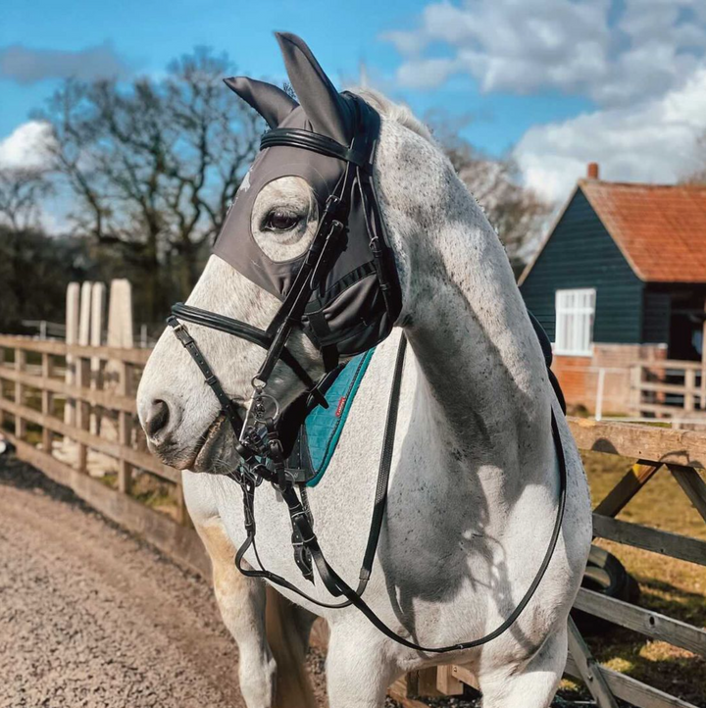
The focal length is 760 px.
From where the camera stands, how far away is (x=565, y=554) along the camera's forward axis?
208cm

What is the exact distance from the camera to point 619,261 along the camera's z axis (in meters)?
20.2

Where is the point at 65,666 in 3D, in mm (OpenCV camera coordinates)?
(-1595, 1731, 4191)

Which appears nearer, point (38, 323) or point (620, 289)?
point (620, 289)

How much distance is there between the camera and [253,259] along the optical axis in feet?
5.24

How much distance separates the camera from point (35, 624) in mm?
4703

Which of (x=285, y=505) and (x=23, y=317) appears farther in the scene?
(x=23, y=317)

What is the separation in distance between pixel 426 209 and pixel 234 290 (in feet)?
1.55

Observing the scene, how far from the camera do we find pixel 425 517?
2.01 meters

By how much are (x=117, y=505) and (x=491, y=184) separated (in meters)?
30.9

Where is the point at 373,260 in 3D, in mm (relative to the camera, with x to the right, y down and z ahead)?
(43, -202, 1631)

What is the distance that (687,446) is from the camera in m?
2.72

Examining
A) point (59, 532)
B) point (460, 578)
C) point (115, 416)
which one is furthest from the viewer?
point (115, 416)

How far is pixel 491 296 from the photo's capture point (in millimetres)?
1812

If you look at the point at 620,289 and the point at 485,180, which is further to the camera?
the point at 485,180

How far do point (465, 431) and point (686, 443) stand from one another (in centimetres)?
123

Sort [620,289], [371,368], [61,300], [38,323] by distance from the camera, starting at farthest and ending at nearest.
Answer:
[61,300] > [38,323] > [620,289] > [371,368]

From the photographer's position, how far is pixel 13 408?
10.7 meters

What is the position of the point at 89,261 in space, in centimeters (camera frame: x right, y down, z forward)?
(-1286, -453, 3694)

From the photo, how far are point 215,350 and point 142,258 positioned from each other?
27790mm

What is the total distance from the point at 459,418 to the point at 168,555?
4.99 m

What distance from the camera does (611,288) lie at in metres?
20.4

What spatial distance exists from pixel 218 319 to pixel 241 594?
6.49ft
